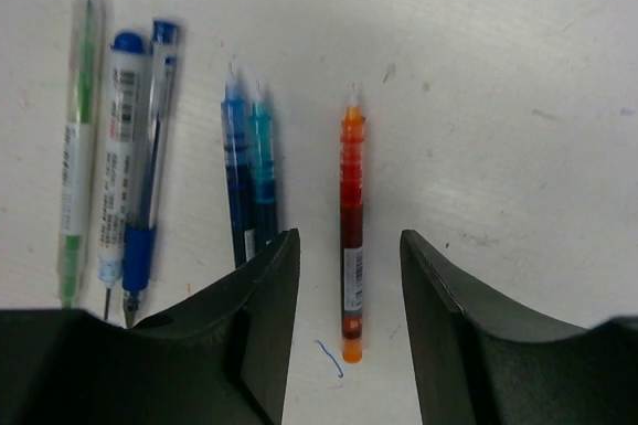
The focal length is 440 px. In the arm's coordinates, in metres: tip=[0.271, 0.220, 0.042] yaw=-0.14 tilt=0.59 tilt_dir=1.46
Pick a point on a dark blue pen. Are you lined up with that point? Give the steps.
Dark blue pen: pixel (232, 105)
Spot straight below the gripper: (350, 195)
Gap right in the image ≈ -0.044 m
Gap up in the image ≈ 0.035 m
Image right, in the arm's axes = (cos(yaw), sin(yaw)) = (cos(-0.14), sin(-0.14)) = (0.990, -0.140)
Image up, in the arm's axes = (-sin(yaw), cos(yaw)) = (0.140, 0.990)
Move = gap right × image right + gap up × image up = -0.044 × (0.990, -0.140) + 0.035 × (0.140, 0.990) = (-0.039, 0.041) m
Target = tip + move = (0.271, 0.220) + (-0.039, 0.041) = (0.232, 0.261) m
Distance to move = √((-0.039)² + 0.041²) = 0.057 m
Lined up (within 0.02 m)? 0.057 ≥ 0.02, so no
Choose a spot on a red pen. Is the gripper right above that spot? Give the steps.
Red pen: pixel (352, 124)
Spot straight below the gripper: (350, 195)
Gap right in the image ≈ 0.000 m
Gap up in the image ≈ 0.028 m
Image right, in the arm's axes = (cos(yaw), sin(yaw)) = (cos(-0.14), sin(-0.14)) = (0.990, -0.140)
Image up, in the arm's axes = (-sin(yaw), cos(yaw)) = (0.140, 0.990)
Move = gap right × image right + gap up × image up = 0.000 × (0.990, -0.140) + 0.028 × (0.140, 0.990) = (0.004, 0.028) m
Target = tip + move = (0.271, 0.220) + (0.004, 0.028) = (0.275, 0.248) m
Distance to move = √(0.004² + 0.028²) = 0.028 m
Lined up (within 0.02 m)? 0.028 ≥ 0.02, so no
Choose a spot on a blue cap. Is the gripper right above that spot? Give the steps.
Blue cap: pixel (127, 41)
Spot straight below the gripper: (350, 195)
Gap right in the image ≈ -0.080 m
Gap up in the image ≈ 0.058 m
Image right, in the arm's axes = (cos(yaw), sin(yaw)) = (cos(-0.14), sin(-0.14)) = (0.990, -0.140)
Image up, in the arm's axes = (-sin(yaw), cos(yaw)) = (0.140, 0.990)
Move = gap right × image right + gap up × image up = -0.080 × (0.990, -0.140) + 0.058 × (0.140, 0.990) = (-0.071, 0.069) m
Target = tip + move = (0.271, 0.220) + (-0.071, 0.069) = (0.200, 0.289) m
Distance to move = √((-0.071)² + 0.069²) = 0.099 m
Lined up (within 0.02 m)? 0.099 ≥ 0.02, so no
